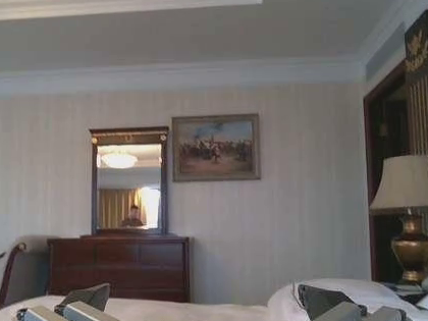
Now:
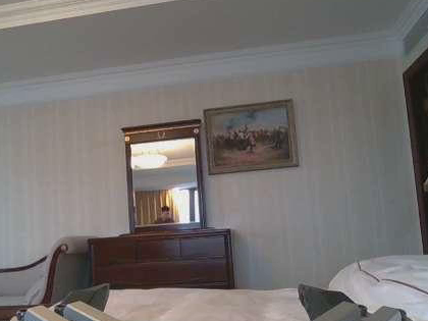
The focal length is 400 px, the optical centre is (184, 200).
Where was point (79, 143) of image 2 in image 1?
[46, 141]
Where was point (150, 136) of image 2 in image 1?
[117, 139]
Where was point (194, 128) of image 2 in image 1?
[161, 135]
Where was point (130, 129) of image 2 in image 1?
[98, 131]
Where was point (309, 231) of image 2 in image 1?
[266, 243]
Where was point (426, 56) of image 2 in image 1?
[384, 85]
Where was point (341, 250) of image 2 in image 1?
[295, 263]
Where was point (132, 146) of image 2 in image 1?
[99, 148]
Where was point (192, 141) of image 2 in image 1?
[158, 147]
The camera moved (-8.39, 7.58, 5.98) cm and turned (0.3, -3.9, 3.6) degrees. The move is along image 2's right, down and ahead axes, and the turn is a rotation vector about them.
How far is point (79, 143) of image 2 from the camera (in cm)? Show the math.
Same point in image 1: (46, 141)
Lens distortion: small
With the camera's turn undone = (46, 141) rotated by (-0.3, 3.9, -3.6) degrees = (73, 152)
Disparity in y = 152 - 143 = 9 px, too small to triangulate
Depth by eye ≈ 370.7 cm
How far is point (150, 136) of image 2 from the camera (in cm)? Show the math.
Same point in image 1: (117, 139)
Lens distortion: small
With the camera's turn undone = (117, 139) rotated by (-0.3, 3.9, -3.6) degrees = (141, 145)
Disparity in x = 141 - 150 = -9 px, too small to triangulate
Depth by eye ≈ 355.1 cm
